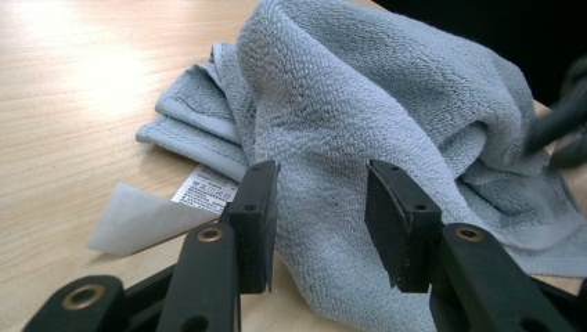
The range from the camera to point (157, 288) is 7cm.
The distance of point (356, 307) from point (326, 183) is about 6cm.
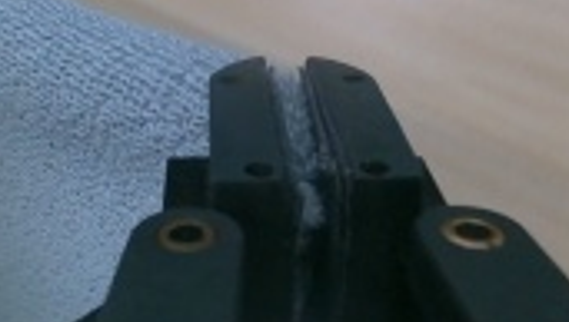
The range from the camera to point (557, 64) is 27cm.
The distance of point (477, 243) from point (341, 141) is about 2cm.
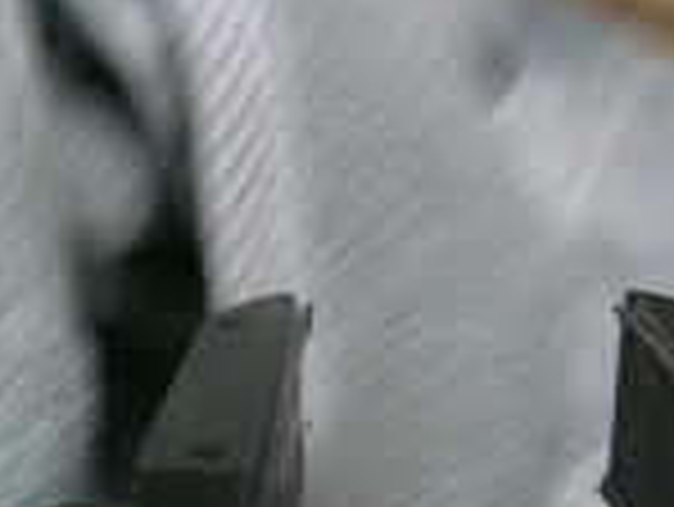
The range from the camera to point (287, 355) is 9cm.
The distance of point (640, 2) from point (667, 273) is about 16cm.
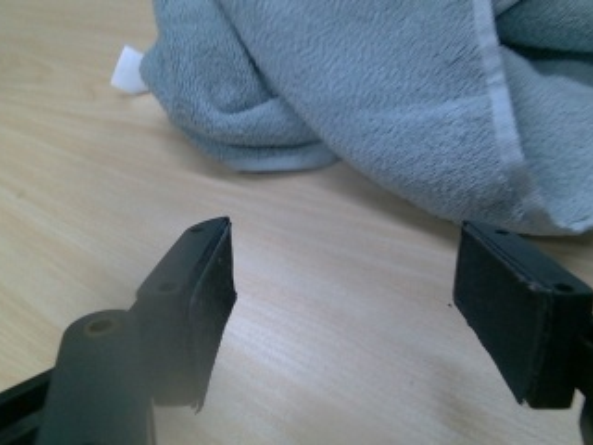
The range from the camera to point (60, 284) is 19cm.
The distance of point (195, 271) from point (125, 112) is about 24cm.
